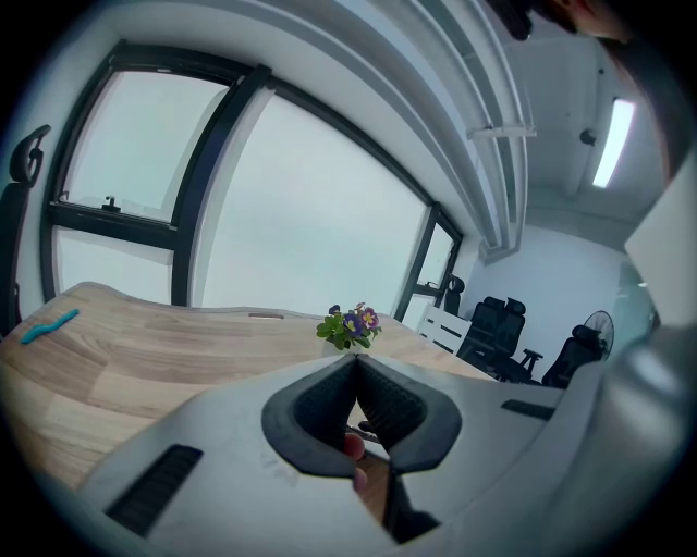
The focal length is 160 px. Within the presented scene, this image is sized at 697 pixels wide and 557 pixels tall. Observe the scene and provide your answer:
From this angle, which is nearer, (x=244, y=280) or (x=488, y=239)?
(x=244, y=280)

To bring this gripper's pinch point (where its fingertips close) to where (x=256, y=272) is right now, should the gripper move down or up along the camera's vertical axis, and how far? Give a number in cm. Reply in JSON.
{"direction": "up", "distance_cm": 7.2}

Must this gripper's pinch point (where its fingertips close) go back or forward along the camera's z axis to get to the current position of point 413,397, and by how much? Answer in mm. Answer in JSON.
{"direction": "back", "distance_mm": 54}

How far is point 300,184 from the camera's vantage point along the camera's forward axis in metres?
0.806

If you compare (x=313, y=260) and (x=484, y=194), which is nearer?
(x=313, y=260)

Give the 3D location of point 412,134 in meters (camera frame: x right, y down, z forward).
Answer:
(0.340, -0.790, 0.713)

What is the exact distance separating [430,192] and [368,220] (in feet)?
2.311

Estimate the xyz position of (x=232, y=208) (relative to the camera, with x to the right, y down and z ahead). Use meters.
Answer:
(-0.572, -0.328, 0.660)

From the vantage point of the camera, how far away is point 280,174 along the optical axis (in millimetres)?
733

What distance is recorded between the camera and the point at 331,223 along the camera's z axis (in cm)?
98.2

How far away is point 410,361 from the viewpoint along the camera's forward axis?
505mm

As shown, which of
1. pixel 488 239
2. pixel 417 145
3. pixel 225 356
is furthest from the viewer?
pixel 488 239

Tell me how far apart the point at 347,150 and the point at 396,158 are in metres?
0.373

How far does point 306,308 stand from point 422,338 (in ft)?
2.375

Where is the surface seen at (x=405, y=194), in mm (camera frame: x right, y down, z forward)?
(463, -694, 1267)

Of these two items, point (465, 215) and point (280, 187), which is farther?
point (465, 215)

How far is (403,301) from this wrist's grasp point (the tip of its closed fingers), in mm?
1545

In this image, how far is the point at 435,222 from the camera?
4.880ft

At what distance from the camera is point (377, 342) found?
0.586m

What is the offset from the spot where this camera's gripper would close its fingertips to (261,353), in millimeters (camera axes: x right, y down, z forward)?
(-223, 134, 238)

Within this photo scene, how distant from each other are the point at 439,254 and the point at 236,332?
2.072 m

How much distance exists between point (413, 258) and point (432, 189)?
2.143 ft

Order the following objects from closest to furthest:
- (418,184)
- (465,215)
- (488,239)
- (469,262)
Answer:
(418,184), (465,215), (469,262), (488,239)

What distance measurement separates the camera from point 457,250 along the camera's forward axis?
2027 millimetres

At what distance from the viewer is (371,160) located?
0.997 m

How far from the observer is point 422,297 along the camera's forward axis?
74.54 inches

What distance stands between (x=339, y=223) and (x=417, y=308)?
1.461m
